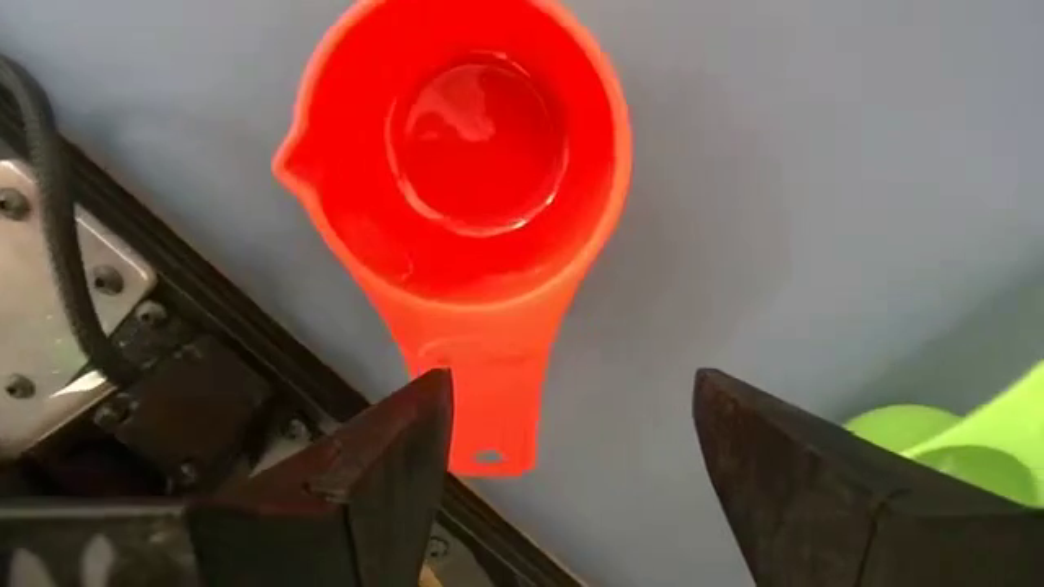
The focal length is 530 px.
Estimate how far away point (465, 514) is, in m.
0.21
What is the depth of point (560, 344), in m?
0.19
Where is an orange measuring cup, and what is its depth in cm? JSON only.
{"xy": [451, 163], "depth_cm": 16.7}
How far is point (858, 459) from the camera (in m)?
0.07
